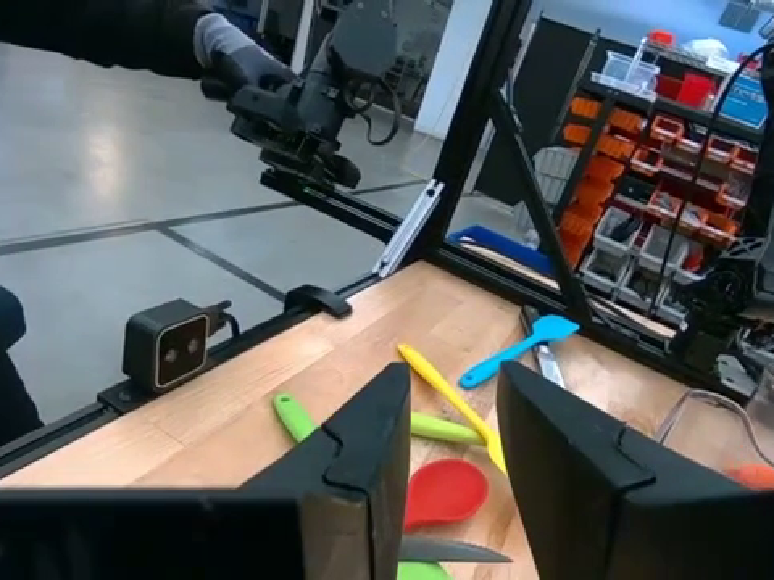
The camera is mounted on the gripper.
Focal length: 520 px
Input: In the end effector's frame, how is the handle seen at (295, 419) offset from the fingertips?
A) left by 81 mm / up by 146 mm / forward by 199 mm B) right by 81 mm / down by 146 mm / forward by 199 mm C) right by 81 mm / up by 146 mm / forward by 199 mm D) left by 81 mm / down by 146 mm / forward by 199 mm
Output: D) left by 81 mm / down by 146 mm / forward by 199 mm
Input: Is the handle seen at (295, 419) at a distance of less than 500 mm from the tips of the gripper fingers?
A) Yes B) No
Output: A) Yes
